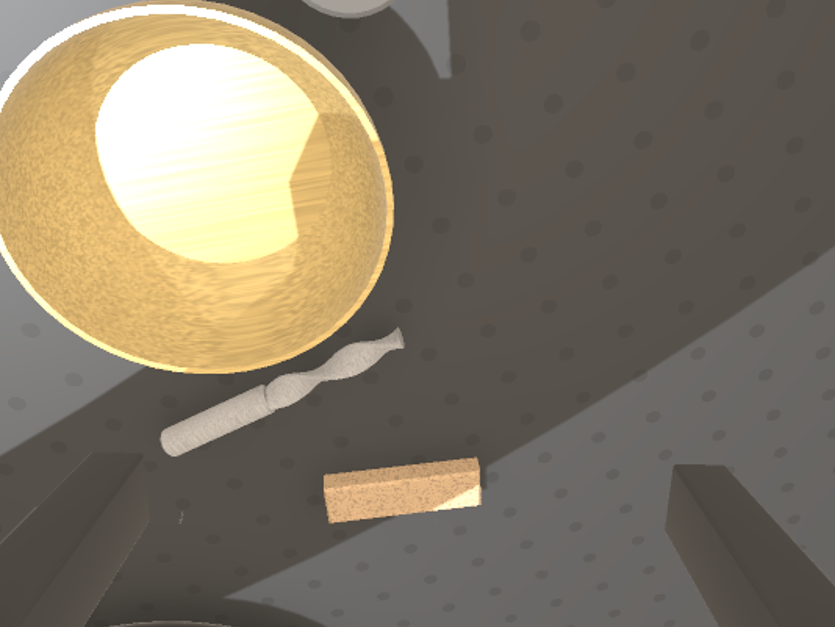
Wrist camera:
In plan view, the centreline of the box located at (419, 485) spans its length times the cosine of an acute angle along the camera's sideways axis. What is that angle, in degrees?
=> 3 deg
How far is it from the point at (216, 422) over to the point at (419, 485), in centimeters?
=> 6.9 cm
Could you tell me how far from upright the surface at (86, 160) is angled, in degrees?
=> 44 deg
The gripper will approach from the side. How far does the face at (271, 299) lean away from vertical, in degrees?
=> 29 deg
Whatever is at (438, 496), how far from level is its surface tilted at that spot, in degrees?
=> 0 deg
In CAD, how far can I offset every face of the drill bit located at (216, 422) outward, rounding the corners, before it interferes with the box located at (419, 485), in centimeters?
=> 3.5 cm
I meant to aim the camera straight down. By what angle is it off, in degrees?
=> 33 deg
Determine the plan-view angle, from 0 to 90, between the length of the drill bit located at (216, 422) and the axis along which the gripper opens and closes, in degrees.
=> 27 deg
